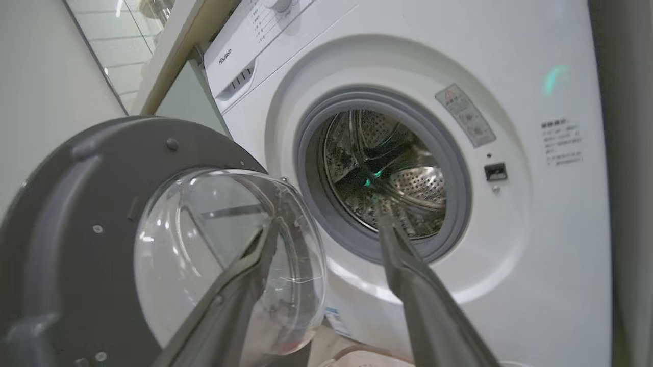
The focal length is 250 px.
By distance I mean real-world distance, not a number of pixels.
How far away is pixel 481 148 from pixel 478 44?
0.117 meters

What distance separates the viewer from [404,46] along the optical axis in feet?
0.958

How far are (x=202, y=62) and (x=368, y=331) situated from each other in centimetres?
74.6

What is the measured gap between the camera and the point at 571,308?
30.0 centimetres

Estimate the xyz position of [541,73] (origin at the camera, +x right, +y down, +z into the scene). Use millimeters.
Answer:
(199, -103, 221)

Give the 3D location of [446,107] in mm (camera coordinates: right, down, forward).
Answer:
(146, -94, 300)

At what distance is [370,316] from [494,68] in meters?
0.549

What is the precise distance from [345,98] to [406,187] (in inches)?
19.36

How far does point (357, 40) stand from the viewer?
12.60 inches

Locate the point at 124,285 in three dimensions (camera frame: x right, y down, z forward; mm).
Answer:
(-154, 77, 187)

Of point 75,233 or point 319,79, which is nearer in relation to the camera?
point 75,233

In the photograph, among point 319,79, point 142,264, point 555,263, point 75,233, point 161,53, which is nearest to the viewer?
point 75,233

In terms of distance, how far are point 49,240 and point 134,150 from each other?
0.088 meters

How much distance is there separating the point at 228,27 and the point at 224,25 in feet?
0.053

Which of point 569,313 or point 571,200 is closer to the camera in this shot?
point 571,200

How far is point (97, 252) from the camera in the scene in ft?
0.581

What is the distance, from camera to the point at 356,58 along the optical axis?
335mm

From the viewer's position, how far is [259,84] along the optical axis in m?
0.459

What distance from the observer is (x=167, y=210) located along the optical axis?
0.696 ft

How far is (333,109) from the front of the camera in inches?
15.49

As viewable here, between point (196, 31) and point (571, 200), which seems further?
point (196, 31)

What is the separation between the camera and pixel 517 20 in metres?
0.216

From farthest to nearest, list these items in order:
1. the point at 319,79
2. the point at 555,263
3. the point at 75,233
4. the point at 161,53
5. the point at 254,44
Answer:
the point at 161,53 → the point at 254,44 → the point at 319,79 → the point at 555,263 → the point at 75,233
